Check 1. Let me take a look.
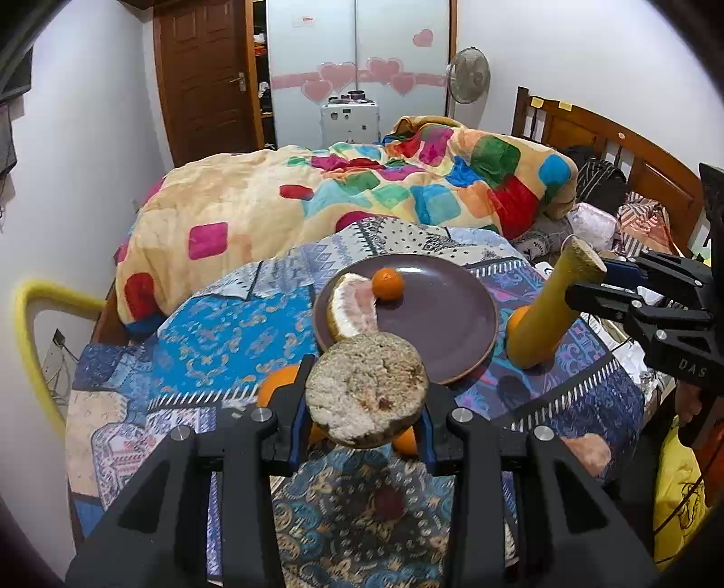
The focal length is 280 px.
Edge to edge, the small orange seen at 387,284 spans 3.6cm.
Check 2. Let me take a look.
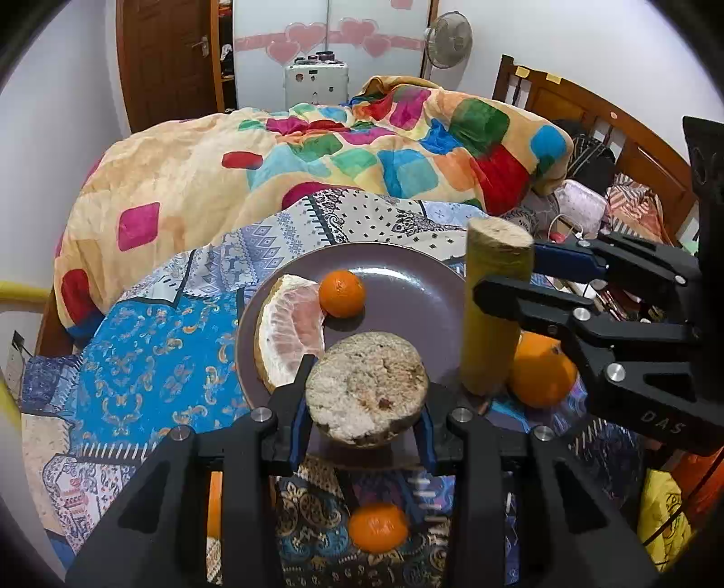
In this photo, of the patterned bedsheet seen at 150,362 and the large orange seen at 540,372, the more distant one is the patterned bedsheet.
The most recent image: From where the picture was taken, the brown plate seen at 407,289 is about 24.4cm away.
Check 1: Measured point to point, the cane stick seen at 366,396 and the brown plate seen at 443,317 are 24.2cm apart.
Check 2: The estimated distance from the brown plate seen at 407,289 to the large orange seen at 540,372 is 13.3cm.
